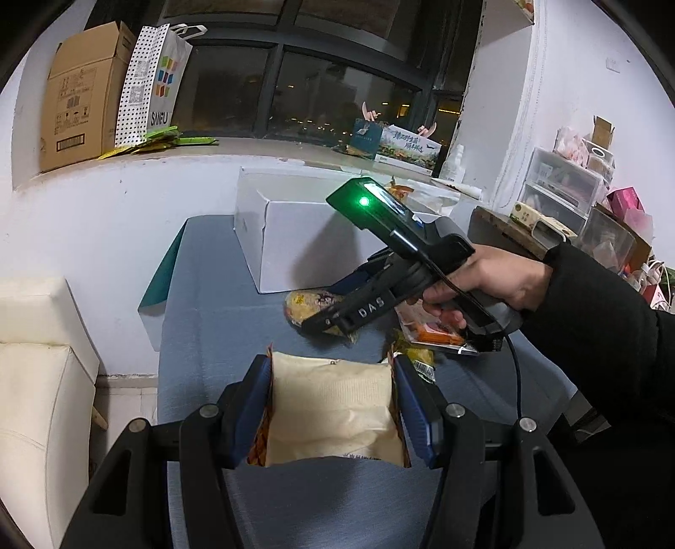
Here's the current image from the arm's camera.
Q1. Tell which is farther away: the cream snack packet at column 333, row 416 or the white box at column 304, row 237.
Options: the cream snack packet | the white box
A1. the white box

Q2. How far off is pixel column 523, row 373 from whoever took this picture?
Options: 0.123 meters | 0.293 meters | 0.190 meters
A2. 0.293 meters

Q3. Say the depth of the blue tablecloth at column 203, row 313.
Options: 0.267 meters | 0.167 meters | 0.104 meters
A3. 0.267 meters

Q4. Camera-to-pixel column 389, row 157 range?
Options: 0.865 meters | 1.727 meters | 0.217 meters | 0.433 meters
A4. 0.865 meters

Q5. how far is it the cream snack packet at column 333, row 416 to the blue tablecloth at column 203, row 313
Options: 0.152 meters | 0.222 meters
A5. 0.222 meters

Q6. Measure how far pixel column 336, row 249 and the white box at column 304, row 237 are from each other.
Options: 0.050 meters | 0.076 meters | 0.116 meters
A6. 0.050 meters

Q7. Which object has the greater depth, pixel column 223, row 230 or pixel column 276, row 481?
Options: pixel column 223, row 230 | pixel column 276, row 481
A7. pixel column 223, row 230

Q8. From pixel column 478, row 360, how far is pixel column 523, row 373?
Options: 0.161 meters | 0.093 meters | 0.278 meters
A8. 0.093 meters

